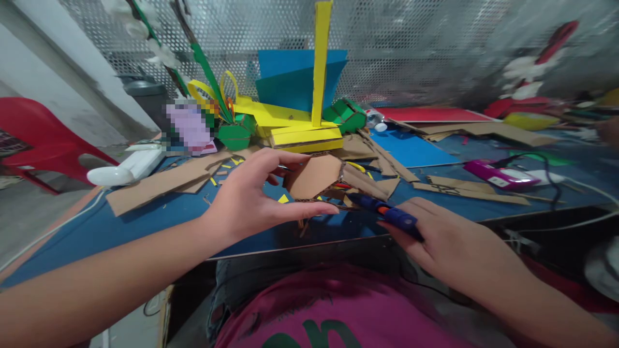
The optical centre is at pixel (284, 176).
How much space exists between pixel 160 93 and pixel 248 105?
231 mm

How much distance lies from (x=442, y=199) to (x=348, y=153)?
0.224 metres

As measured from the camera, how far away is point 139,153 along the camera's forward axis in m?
0.391

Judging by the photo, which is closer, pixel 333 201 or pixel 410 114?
pixel 333 201

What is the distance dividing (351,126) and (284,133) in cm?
26.7

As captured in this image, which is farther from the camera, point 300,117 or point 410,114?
point 410,114

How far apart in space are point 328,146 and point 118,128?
242.9 centimetres

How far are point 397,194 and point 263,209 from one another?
28.7 centimetres

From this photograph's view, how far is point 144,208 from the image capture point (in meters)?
0.284

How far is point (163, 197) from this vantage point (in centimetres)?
30.5

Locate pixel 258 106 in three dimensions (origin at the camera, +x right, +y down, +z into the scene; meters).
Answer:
(-0.086, -0.301, 0.503)

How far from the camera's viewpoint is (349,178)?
0.146 metres

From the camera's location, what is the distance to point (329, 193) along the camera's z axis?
27.5 centimetres

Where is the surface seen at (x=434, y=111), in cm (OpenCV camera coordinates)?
(59.8, -34.5, 61.7)

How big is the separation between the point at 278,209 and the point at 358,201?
0.150 meters

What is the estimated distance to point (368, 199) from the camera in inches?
8.55

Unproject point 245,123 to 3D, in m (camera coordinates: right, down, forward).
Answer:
(-0.102, -0.182, 0.403)

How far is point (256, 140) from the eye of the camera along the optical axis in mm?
485

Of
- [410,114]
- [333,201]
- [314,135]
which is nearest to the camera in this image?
[333,201]

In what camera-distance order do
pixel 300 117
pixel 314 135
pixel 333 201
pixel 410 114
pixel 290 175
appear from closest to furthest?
pixel 290 175, pixel 333 201, pixel 314 135, pixel 300 117, pixel 410 114

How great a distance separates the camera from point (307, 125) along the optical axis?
0.401m

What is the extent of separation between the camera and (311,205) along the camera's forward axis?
149 mm

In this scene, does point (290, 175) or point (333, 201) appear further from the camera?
point (333, 201)
